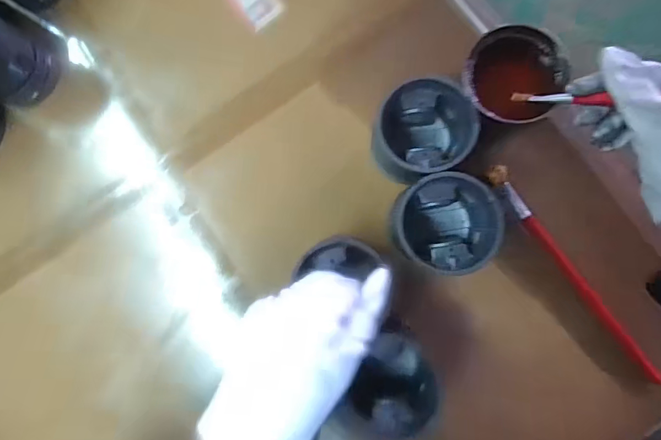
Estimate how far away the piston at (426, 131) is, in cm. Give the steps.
Opposite edges: (372, 129), (480, 129)
Real size: about 10.8 cm
Apparent size = 480 - 372 = 108 px
Focal length: about 400 px
Distance = focal length * real size / apparent size = 400 * 10.8 / 108 = 40.0 cm
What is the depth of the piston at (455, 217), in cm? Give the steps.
Opposite edges: (391, 223), (505, 223)
Real size: about 11.2 cm
Apparent size = 505 - 391 = 114 px
Distance = focal length * real size / apparent size = 400 * 11.2 / 114 = 39.3 cm
